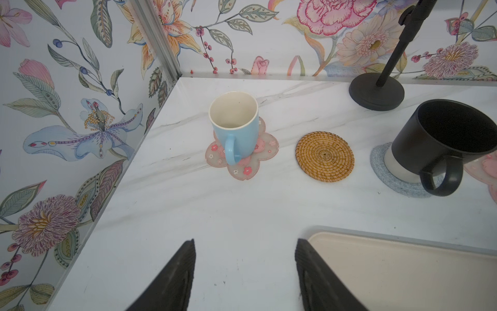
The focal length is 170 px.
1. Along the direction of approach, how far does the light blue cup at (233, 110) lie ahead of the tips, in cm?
It's 26.6 centimetres.
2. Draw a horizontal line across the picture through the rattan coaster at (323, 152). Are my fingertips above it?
No.
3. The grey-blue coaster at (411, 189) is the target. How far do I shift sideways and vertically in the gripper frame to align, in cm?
Move the gripper 28.0 centimetres to the right and 9.6 centimetres down.
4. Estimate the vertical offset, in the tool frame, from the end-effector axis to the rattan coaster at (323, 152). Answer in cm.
In the gripper's frame, the vertical correction needed to align with the rattan coaster at (323, 152) is 6.9 centimetres down.
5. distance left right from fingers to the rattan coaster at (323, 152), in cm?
My estimate is 15.7 centimetres to the right.
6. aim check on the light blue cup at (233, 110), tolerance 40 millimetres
yes
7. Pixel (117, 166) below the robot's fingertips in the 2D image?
No.
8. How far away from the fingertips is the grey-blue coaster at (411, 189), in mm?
About 341 millimetres.
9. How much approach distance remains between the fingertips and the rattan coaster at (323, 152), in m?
About 0.242 metres.
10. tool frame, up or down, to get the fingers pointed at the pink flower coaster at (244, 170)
The gripper should go down.
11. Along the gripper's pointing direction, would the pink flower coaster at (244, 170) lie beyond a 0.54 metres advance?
no
